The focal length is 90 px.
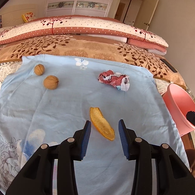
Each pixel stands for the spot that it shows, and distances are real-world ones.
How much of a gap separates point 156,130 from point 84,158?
6.89 inches

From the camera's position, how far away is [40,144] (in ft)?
0.40

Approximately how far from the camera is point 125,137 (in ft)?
0.27

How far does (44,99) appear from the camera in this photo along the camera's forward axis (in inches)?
7.29

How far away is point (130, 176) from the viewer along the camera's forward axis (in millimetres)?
110

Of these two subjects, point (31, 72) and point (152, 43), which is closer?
point (31, 72)

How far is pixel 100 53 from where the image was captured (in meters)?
0.37

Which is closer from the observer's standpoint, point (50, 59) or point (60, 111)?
point (60, 111)

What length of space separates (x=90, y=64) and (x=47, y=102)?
18.3cm

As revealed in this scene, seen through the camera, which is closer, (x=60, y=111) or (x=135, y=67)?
(x=60, y=111)

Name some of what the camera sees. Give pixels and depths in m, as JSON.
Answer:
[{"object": "light blue cloth", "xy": [59, 112], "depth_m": 0.173}]

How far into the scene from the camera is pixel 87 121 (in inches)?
4.49

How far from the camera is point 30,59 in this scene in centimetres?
24.3

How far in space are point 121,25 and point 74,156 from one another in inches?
25.19

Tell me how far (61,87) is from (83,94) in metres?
0.06

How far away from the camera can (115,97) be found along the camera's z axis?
0.23 m

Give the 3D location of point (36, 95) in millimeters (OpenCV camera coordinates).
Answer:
(-146, -4, 186)

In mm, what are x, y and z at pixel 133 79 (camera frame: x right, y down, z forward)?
(122, -63, 296)
